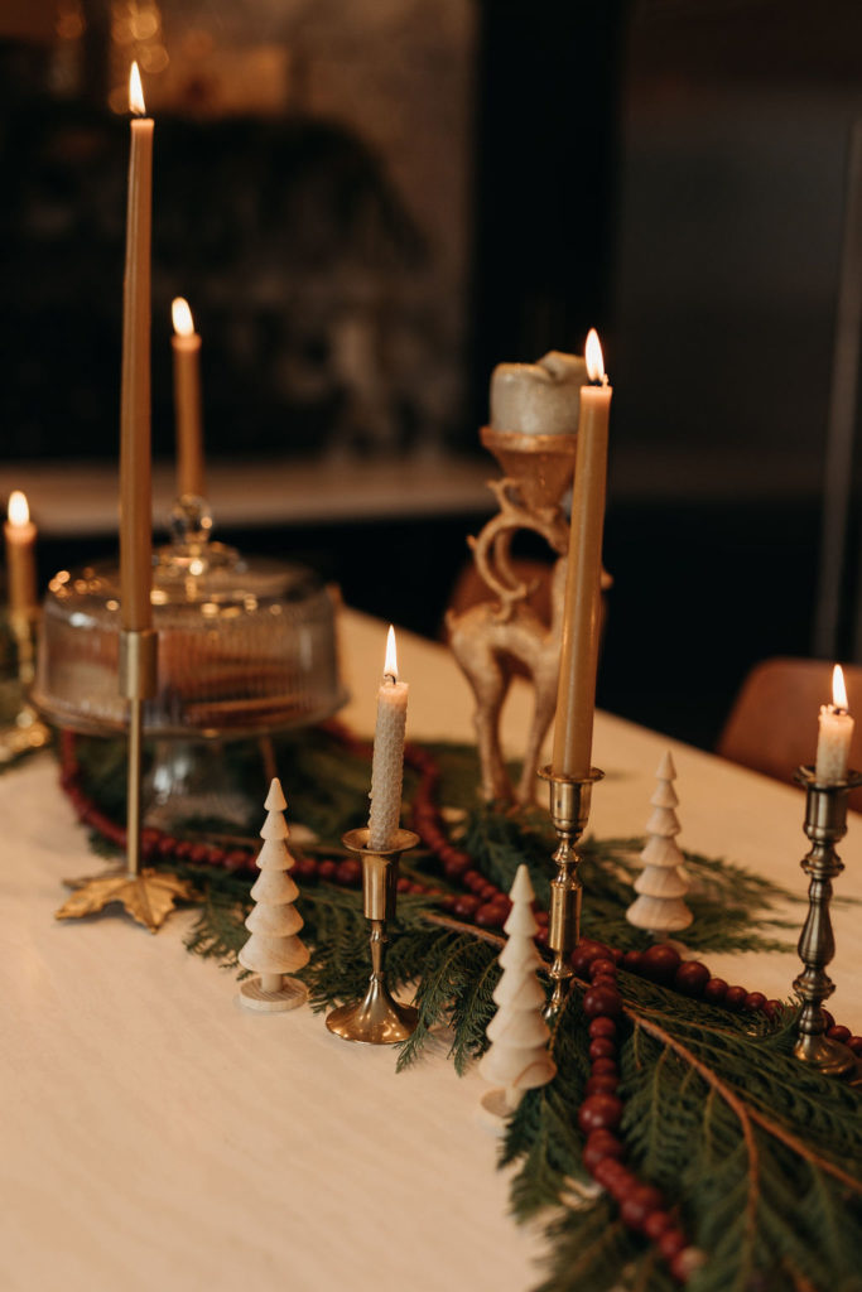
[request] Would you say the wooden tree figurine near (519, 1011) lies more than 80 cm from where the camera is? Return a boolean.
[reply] true
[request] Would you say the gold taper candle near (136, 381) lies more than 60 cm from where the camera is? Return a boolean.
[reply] true
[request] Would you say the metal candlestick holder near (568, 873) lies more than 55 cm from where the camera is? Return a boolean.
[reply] true
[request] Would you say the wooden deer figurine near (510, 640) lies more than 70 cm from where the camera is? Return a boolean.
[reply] true
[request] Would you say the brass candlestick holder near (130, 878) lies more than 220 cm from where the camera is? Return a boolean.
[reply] false
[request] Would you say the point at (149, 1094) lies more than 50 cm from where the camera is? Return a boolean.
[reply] true
